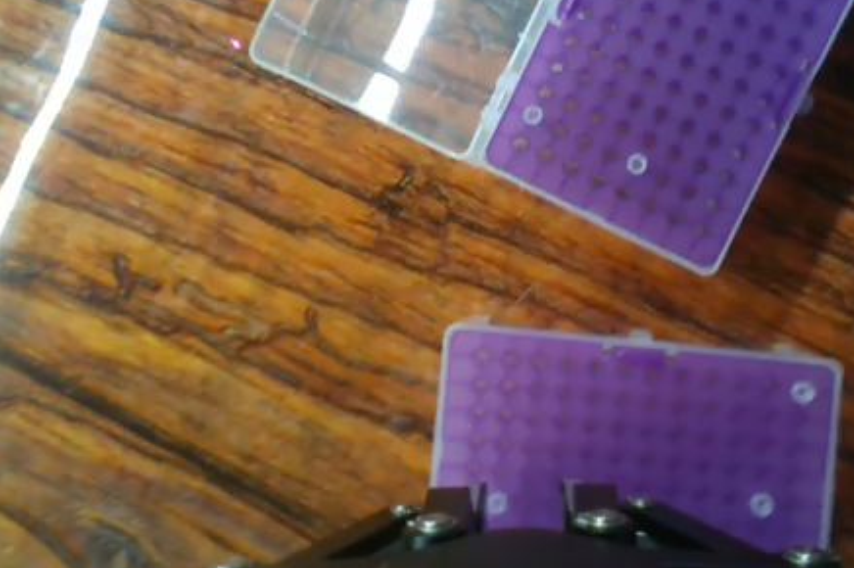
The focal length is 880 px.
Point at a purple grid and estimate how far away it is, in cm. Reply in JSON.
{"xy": [684, 427], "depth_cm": 27.6}
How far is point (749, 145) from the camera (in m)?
0.27
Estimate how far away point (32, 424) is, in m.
0.33
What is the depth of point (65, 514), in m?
0.33
